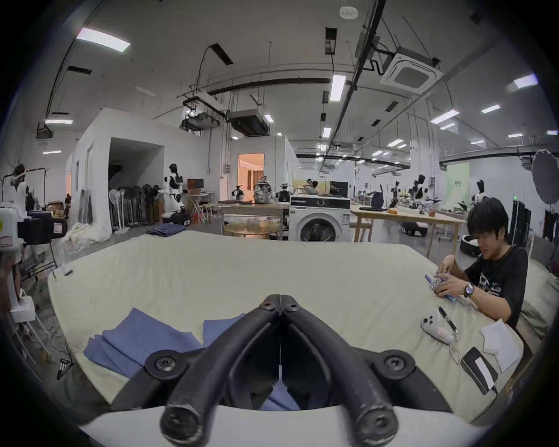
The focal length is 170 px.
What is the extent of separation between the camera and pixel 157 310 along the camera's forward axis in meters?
0.377

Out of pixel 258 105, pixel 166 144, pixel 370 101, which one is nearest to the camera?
pixel 166 144

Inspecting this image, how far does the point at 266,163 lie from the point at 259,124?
1600 millimetres

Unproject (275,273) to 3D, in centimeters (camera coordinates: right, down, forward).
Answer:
(-1.5, 21.2, 68.1)

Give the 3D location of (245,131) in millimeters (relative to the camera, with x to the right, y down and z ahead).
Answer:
(-1288, -3526, 5594)

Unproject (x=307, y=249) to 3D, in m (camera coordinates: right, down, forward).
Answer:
(0.165, 0.154, 0.970)

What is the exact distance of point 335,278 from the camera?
64.4 centimetres

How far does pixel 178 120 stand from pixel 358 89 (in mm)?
7309

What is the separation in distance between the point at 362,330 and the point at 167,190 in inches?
170.44

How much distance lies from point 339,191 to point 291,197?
6.768 metres

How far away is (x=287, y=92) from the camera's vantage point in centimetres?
570.9

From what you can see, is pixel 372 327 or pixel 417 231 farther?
pixel 417 231

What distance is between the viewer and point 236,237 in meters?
1.166

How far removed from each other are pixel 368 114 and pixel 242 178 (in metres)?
7.205

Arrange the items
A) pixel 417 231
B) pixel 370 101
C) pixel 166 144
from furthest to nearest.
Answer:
pixel 370 101, pixel 166 144, pixel 417 231

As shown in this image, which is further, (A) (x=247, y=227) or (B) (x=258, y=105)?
(B) (x=258, y=105)

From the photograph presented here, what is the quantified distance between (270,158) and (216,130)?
8.239 feet

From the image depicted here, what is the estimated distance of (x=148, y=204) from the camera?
3.884 meters

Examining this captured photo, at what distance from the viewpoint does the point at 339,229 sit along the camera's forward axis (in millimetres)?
1541

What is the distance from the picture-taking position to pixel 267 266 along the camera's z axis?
745 mm

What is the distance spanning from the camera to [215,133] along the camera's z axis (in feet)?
18.661

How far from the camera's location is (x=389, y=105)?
5160mm

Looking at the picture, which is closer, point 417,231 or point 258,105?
point 417,231
